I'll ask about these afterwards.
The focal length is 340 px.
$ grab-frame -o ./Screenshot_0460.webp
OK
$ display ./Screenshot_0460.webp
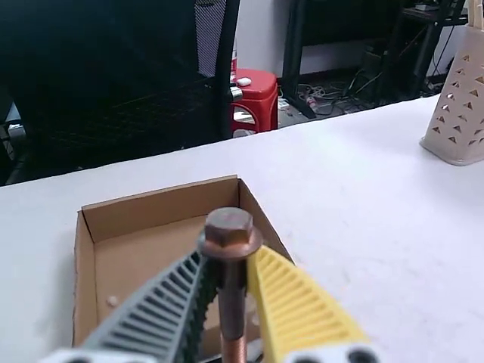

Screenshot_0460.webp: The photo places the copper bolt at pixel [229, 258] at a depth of 11.0 centimeters.
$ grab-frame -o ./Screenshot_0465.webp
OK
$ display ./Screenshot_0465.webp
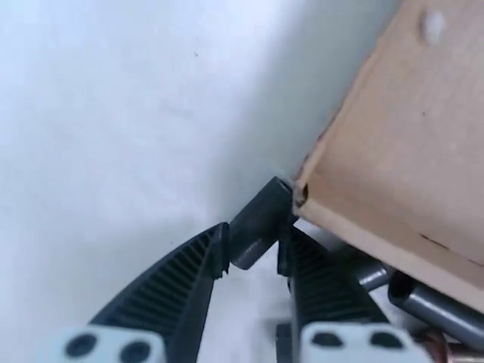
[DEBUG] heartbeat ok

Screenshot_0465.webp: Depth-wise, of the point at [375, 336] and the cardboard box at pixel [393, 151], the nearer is the point at [375, 336].
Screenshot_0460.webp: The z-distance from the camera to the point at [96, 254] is 30.3 centimeters.
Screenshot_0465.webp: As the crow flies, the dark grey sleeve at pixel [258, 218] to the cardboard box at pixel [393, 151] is 5.5 centimeters.
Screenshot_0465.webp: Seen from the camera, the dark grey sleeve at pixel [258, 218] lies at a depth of 12.7 centimeters.
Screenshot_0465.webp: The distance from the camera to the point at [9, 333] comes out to 16.0 centimeters.
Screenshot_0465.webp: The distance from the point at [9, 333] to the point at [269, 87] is 16.4 centimeters.
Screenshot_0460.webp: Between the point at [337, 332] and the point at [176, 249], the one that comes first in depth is the point at [337, 332].
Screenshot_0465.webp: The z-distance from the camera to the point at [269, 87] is 12.6 centimeters.
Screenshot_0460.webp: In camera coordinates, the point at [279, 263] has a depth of 11.0 centimeters.
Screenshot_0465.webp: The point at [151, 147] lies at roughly 13.3 centimeters from the camera.
